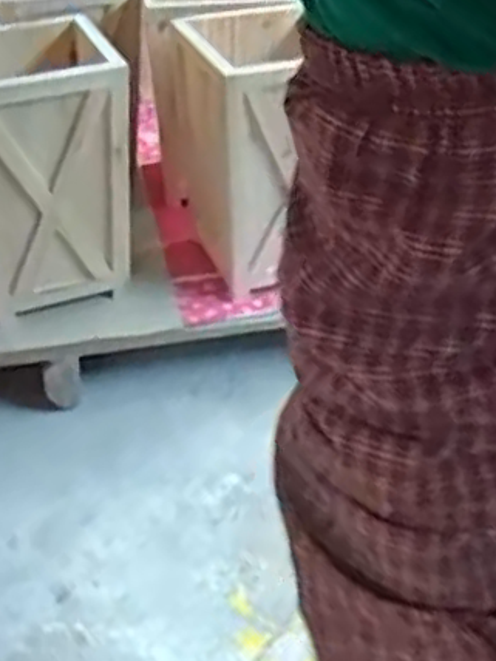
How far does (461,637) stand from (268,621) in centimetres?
82.1

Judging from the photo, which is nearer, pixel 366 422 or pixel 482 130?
pixel 482 130

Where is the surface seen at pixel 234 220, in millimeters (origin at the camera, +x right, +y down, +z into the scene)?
(-20, -158, 1296)

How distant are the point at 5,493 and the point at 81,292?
29.8 centimetres

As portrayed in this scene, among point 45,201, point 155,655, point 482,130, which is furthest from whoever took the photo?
point 45,201

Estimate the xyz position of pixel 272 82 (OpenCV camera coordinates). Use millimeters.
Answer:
(33, -328, 1180)

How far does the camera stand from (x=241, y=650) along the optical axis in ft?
3.554

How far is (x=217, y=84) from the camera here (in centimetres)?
120.5

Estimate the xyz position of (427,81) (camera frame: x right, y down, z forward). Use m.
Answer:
(0.049, -0.068, 0.246)

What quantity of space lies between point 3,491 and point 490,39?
3.770ft

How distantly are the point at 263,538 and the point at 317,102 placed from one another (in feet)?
3.160

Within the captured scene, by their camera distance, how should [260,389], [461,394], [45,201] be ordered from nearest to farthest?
[461,394] → [45,201] → [260,389]

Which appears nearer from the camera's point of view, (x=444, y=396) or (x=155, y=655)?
(x=444, y=396)

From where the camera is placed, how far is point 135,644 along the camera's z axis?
1.083 meters

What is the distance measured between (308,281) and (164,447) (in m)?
1.042

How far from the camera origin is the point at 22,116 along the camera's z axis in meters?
1.124

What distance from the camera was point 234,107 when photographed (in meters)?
1.150

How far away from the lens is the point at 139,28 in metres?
1.476

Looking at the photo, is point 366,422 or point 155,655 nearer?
point 366,422

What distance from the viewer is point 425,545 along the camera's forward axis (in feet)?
1.058

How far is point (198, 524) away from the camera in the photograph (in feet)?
3.927

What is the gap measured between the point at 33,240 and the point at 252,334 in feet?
1.226

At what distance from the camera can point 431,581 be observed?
1.062 ft
